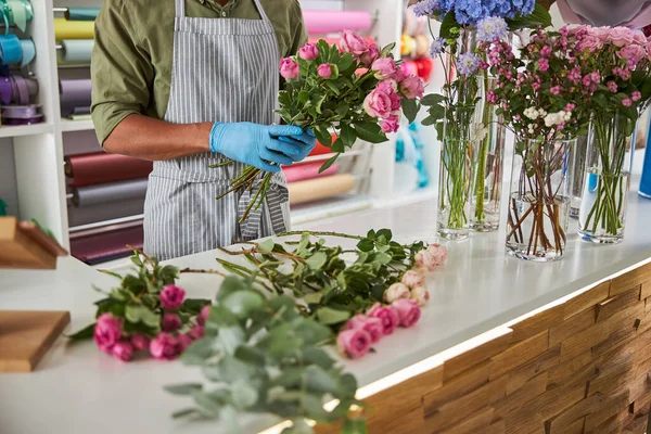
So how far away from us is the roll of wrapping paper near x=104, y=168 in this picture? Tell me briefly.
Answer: The z-distance from the camera to the roll of wrapping paper near x=104, y=168 is 372.7 cm.
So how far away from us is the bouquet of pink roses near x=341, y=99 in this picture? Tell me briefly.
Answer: The z-distance from the camera to the bouquet of pink roses near x=341, y=99 is 227.1 cm.
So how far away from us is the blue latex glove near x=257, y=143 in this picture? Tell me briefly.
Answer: The z-distance from the camera to the blue latex glove near x=257, y=143 is 258.0 cm.
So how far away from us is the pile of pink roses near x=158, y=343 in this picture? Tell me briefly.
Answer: The z-distance from the camera to the pile of pink roses near x=158, y=343 is 180.9 cm.
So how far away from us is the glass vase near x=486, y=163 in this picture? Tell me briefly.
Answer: The z-distance from the camera to the glass vase near x=486, y=163 is 245.8 cm.
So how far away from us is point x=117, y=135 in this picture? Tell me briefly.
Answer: The z-distance from the camera to point x=117, y=135 is 270.8 cm.
